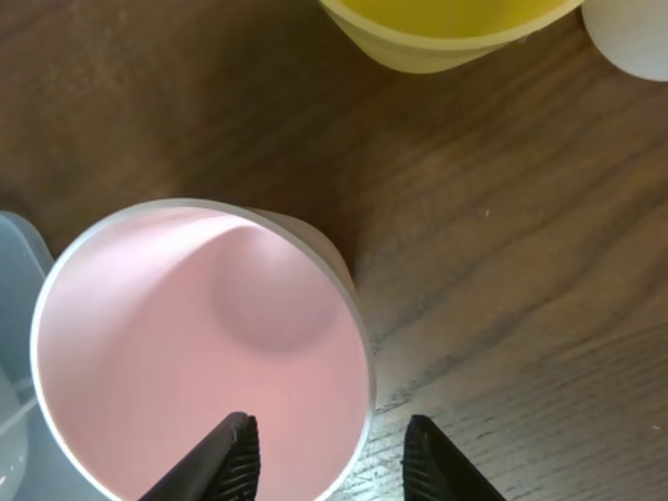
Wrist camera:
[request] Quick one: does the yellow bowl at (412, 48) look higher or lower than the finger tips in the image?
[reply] higher
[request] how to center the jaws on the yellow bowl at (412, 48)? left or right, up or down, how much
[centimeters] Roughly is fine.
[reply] right: 2 cm, up: 7 cm
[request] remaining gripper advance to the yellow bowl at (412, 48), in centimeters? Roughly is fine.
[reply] 3 cm
